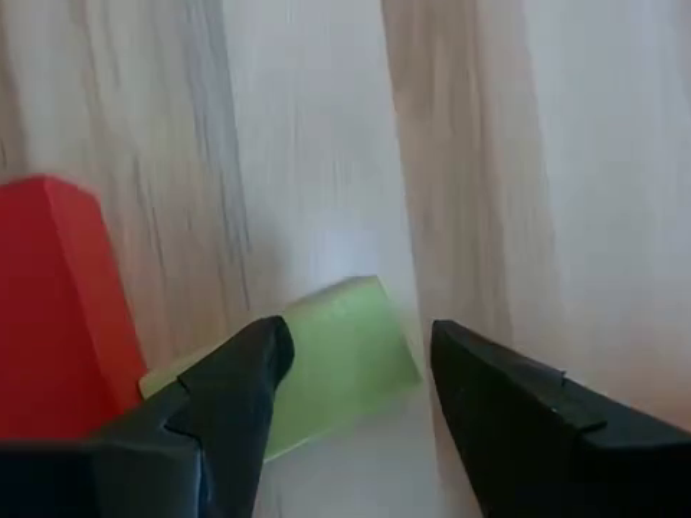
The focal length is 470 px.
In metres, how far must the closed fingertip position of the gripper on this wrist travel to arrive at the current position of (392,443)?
0.029

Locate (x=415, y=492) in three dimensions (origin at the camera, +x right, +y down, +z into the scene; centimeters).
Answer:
(1.8, 6.0, 11.9)

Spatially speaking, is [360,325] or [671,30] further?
[671,30]

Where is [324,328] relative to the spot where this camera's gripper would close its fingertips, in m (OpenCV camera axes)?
(-0.008, -0.003, -0.003)

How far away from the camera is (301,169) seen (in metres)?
0.112

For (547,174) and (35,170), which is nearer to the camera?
(35,170)

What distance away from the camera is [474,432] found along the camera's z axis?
0.282 ft

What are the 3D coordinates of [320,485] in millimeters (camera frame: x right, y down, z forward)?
(-6, 55, 112)

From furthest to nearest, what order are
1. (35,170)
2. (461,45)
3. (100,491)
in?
(461,45) → (35,170) → (100,491)

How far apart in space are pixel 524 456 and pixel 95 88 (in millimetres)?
111

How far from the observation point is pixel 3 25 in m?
0.097

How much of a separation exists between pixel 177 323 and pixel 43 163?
0.046 m

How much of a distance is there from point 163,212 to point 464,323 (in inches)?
3.08

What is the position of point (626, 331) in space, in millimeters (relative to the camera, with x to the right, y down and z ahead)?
(77, 20, 132)

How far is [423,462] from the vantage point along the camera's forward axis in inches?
4.69

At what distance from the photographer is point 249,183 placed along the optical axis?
109mm

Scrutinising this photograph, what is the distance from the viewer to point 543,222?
126 mm

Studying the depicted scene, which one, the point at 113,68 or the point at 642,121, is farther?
the point at 642,121

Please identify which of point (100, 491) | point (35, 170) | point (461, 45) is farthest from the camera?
point (461, 45)

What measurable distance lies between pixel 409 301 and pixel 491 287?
0.023 m

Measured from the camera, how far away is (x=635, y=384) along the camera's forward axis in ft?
0.436

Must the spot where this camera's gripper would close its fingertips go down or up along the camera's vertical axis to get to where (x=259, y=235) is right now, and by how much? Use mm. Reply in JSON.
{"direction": "up", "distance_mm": 25}

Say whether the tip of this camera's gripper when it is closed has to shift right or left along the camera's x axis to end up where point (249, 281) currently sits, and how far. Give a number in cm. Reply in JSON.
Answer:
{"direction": "left", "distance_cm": 2.6}

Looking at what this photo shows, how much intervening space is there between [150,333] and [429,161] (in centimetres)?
7.9

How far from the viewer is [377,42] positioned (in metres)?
0.116

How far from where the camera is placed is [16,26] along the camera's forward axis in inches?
3.83

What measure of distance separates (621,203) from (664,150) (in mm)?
20
